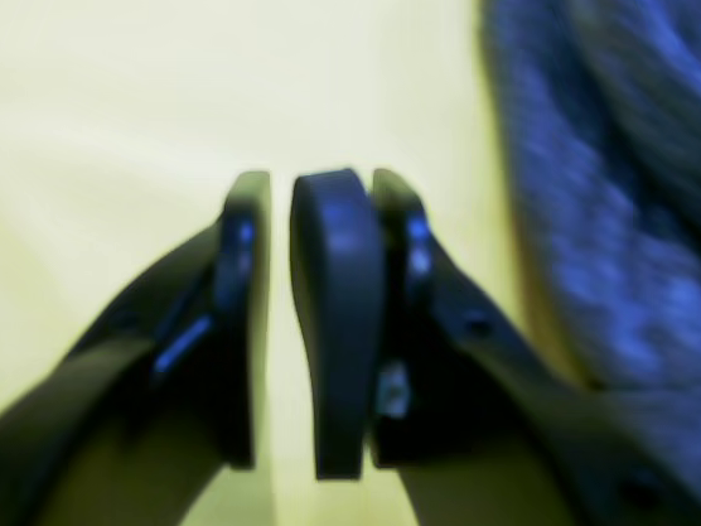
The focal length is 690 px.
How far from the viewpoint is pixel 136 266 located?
0.169m

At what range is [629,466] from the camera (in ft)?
0.218

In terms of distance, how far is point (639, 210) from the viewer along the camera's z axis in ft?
0.591

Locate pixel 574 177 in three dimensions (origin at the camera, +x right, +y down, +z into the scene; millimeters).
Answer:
(58, -22, 181)

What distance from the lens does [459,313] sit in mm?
88

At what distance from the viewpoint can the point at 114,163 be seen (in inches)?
6.81

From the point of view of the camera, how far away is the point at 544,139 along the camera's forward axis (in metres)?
0.183

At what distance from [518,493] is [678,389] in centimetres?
11.4

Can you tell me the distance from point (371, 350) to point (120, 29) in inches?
5.14

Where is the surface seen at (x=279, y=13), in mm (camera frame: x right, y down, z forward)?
(-20, -69, 189)

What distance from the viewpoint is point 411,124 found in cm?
18.9

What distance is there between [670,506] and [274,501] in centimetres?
11.7

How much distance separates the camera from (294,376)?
0.171m

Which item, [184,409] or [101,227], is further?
[101,227]

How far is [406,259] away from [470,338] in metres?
0.015

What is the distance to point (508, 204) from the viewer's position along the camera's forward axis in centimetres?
18.9

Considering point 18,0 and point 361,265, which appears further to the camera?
point 18,0

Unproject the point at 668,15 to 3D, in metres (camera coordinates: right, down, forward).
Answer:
(0.076, -0.059, 0.166)

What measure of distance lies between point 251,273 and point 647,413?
0.388 ft

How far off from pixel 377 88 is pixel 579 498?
146mm

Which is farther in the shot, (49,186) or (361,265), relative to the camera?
(49,186)
